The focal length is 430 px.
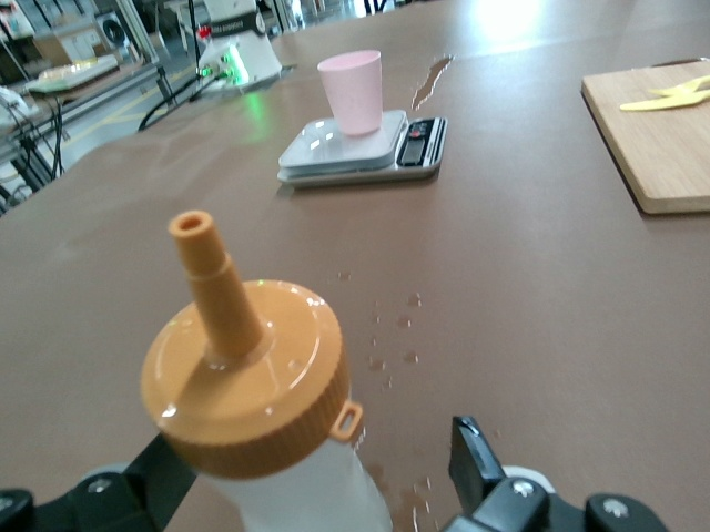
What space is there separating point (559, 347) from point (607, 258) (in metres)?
0.10

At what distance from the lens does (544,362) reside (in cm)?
27.4

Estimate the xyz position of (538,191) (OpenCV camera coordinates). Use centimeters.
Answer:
(18.0, -7.7, 42.7)

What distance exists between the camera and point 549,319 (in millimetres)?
300

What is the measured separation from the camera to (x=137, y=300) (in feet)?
1.40

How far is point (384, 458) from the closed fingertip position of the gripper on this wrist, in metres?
0.10

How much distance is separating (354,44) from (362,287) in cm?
102.2

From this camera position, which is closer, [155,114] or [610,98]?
[610,98]

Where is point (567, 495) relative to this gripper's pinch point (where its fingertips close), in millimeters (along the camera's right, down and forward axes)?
(115, 54, 48)

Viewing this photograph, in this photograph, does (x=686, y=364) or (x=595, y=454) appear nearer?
(x=595, y=454)

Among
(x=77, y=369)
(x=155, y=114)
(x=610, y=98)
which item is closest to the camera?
(x=77, y=369)

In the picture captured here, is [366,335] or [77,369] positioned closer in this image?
[366,335]

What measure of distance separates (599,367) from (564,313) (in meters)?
0.05

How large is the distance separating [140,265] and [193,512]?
312 mm

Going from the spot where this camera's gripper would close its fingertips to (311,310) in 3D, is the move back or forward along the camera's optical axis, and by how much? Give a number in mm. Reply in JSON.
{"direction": "back", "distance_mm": 54}

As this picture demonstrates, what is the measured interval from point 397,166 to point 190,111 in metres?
0.70

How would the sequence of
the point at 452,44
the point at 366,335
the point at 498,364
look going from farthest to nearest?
1. the point at 452,44
2. the point at 366,335
3. the point at 498,364

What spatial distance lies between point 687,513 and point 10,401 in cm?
46.7

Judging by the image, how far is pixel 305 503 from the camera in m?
0.12

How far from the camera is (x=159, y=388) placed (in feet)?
0.32

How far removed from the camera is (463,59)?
84.6cm

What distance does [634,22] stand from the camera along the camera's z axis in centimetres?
79.7

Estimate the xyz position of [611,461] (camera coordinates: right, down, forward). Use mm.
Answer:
(132, 100, 220)

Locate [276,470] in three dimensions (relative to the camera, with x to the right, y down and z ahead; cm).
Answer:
(-1.9, 4.7, 9.8)

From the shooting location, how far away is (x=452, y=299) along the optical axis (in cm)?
33.6

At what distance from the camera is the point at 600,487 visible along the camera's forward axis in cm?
21.2

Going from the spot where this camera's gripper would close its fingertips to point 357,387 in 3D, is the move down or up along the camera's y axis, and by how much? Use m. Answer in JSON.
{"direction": "down", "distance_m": 0.021}
